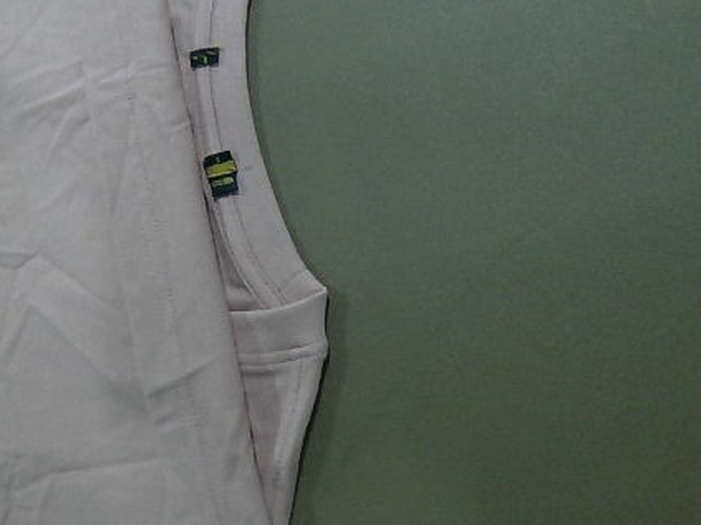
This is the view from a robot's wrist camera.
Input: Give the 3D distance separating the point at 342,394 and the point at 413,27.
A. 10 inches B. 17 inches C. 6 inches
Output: C
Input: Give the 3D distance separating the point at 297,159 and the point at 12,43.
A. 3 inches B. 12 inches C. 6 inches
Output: C
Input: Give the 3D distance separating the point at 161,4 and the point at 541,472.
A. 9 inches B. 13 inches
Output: A
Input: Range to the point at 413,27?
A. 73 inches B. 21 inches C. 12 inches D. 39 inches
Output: C
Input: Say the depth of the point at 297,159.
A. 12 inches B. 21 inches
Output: A
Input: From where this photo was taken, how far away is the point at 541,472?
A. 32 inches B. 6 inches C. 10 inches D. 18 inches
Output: C
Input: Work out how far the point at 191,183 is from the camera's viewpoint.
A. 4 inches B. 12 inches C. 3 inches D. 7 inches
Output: B
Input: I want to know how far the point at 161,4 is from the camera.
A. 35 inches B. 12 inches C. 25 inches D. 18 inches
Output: B
